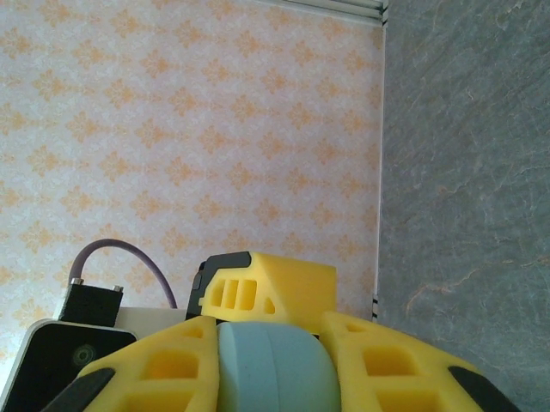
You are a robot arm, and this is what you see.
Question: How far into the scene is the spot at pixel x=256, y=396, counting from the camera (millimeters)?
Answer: ~61 millimeters

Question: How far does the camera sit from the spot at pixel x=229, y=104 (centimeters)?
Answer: ~70.7 centimeters

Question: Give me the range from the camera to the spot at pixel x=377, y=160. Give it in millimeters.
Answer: ~780 millimeters

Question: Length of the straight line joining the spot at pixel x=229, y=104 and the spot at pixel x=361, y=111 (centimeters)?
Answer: ~30.3 centimeters

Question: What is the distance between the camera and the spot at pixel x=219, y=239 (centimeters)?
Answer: ~69.3 centimeters

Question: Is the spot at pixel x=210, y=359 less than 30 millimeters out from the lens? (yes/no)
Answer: No

